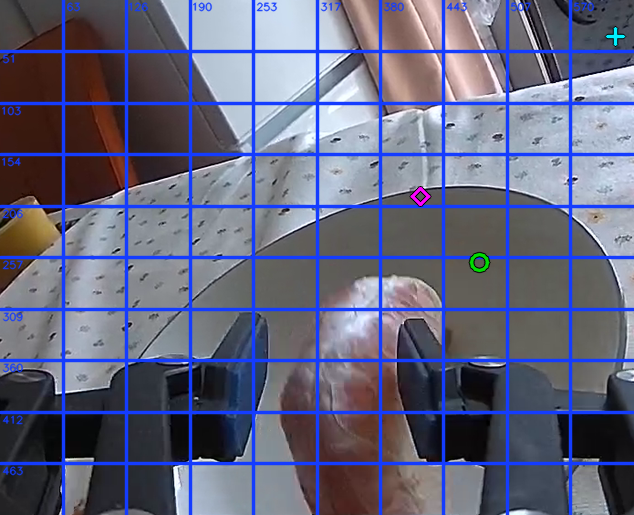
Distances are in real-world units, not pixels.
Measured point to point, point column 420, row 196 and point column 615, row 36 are 1.743 m apart.
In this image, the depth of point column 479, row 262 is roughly 0.271 m.
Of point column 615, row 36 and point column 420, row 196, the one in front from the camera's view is point column 420, row 196.
